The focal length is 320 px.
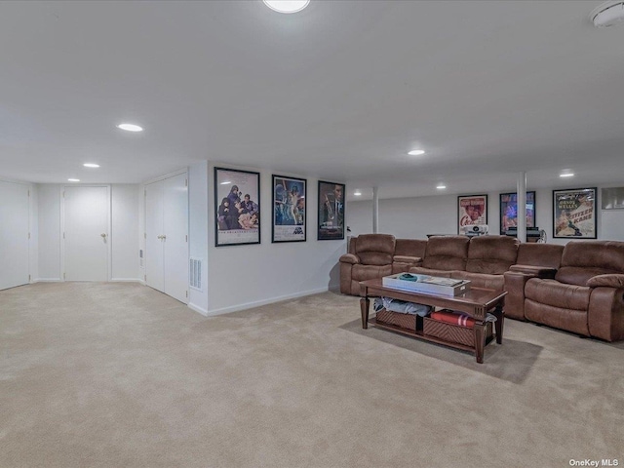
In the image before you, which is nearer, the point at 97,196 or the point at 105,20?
the point at 105,20

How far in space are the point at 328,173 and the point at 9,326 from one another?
4571 millimetres

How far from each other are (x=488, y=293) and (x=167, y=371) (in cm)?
307

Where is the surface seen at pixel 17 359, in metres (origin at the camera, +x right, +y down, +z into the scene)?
(-2.62, 1.11, 2.80)

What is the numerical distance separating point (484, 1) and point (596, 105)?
177 centimetres

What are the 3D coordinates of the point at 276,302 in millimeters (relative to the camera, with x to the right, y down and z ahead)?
(-547, 1056, 4848)

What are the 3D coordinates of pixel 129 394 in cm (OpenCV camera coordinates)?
(-130, 114, 224)

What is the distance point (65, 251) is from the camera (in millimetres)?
6461

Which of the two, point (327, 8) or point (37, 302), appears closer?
point (327, 8)

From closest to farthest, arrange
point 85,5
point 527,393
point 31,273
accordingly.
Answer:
point 85,5 < point 527,393 < point 31,273

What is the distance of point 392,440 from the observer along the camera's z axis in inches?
68.9

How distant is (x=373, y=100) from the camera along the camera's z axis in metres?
2.12

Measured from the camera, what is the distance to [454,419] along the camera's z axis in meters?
1.92

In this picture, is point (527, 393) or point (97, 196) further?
point (97, 196)

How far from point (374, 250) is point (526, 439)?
160 inches

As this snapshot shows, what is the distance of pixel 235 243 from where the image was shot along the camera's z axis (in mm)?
4375

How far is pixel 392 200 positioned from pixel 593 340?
741cm

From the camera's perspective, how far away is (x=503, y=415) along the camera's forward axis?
195 centimetres

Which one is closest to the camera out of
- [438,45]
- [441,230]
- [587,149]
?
[438,45]

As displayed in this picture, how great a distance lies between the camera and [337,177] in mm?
5652

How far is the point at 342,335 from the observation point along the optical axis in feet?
11.1

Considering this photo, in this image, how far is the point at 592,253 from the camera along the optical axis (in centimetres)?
388

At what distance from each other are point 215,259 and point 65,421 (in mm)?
2390
